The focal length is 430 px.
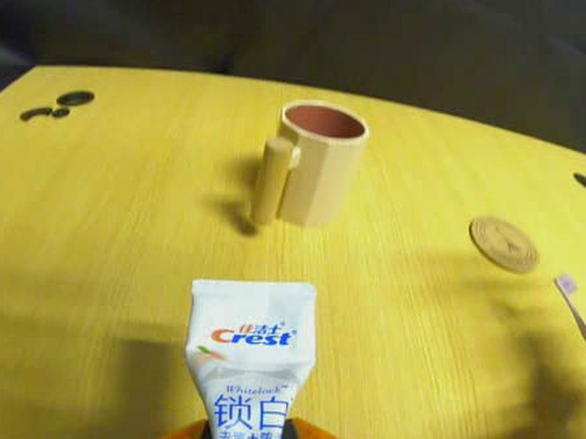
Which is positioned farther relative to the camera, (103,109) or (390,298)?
(103,109)

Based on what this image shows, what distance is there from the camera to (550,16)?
45.7 cm

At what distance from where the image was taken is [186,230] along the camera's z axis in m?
0.34

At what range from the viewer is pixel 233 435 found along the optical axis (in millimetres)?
117

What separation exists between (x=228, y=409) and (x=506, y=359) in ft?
0.88

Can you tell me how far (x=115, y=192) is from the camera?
35.7 cm

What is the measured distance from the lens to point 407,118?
614 millimetres

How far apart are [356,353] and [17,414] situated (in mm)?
229

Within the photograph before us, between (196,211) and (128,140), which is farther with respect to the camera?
(128,140)

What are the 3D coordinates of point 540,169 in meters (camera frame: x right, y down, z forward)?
(0.406, -0.098, 0.595)

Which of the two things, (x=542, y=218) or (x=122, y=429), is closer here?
(x=122, y=429)

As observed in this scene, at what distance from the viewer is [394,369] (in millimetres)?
271

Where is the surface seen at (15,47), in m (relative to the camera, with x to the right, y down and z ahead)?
(-0.410, -0.308, 0.483)

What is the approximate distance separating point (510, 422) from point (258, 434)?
0.24 meters

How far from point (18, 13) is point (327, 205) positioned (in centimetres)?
53.0

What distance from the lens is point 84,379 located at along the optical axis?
217mm

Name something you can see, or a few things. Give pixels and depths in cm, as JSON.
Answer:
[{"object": "toothpaste", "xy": [249, 376], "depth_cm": 12.9}, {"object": "desktop", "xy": [5, 284], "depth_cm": 25.4}]

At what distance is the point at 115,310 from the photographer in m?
0.26
